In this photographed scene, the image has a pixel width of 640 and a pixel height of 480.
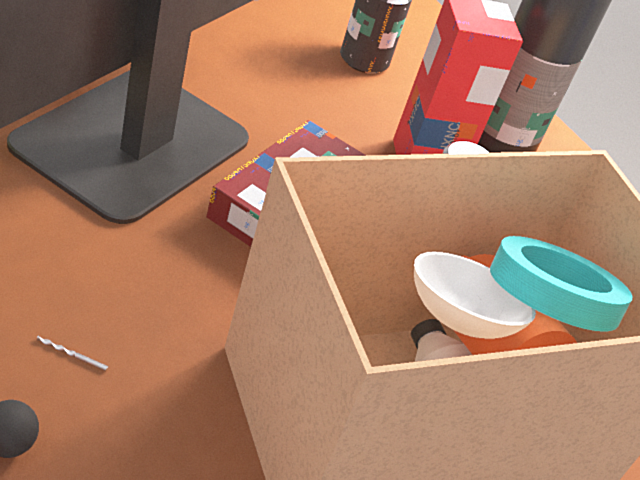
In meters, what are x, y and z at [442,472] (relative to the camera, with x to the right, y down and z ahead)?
(0.090, 0.171, 0.708)

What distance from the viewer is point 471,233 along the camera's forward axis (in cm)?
83.9

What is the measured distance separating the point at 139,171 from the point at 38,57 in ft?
0.653

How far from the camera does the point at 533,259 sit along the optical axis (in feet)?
2.572

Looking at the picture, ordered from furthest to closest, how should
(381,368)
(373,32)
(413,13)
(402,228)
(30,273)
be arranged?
(413,13), (373,32), (30,273), (402,228), (381,368)

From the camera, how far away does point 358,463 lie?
65.7cm

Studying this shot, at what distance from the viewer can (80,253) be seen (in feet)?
2.928

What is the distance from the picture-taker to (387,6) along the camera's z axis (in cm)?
116.0

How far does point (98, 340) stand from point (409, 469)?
0.299 m

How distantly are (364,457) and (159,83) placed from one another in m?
0.456

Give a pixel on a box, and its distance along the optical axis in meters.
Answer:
(458, 77), 0.999 meters

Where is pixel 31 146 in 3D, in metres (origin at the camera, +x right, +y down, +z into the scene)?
(-0.290, -0.094, 0.967)

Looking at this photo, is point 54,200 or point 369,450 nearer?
point 369,450

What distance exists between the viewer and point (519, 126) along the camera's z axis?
3.621ft

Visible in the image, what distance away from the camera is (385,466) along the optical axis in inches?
26.48

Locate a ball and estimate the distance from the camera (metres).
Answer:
(17, 428), 0.702 metres

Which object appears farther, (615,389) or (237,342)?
(237,342)

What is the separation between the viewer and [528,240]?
785 millimetres

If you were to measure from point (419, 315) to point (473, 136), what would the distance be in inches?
9.85
